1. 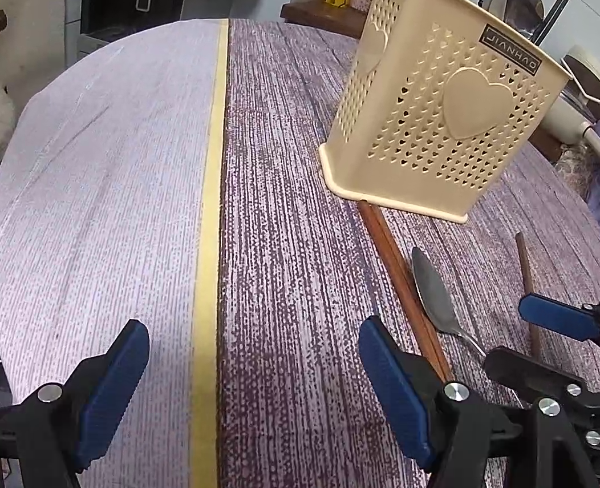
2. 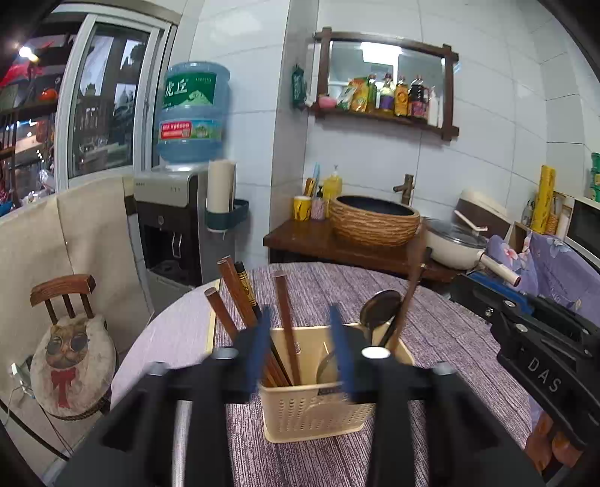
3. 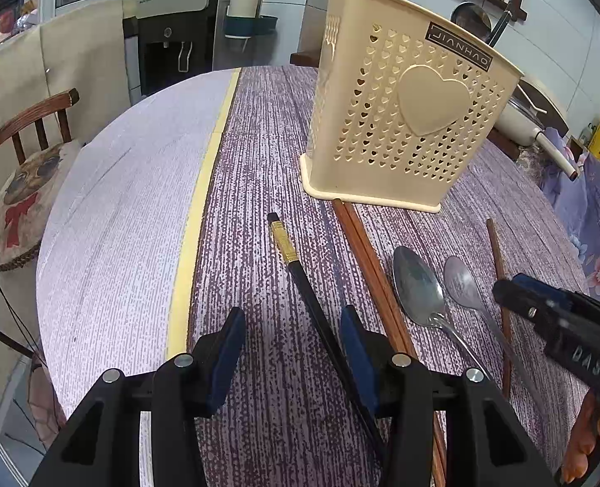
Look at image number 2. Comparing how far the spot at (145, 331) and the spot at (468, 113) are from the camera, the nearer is the spot at (145, 331).
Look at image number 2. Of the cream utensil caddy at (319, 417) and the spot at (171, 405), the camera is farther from the cream utensil caddy at (319, 417).
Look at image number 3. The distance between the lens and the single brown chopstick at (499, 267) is 18.4 cm.
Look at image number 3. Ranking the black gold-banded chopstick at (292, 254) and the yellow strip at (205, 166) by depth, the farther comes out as the yellow strip.
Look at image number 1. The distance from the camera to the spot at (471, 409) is 7.1 cm.
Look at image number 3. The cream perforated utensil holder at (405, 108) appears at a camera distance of 13.4 cm.
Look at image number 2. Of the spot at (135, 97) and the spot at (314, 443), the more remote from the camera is the spot at (135, 97).
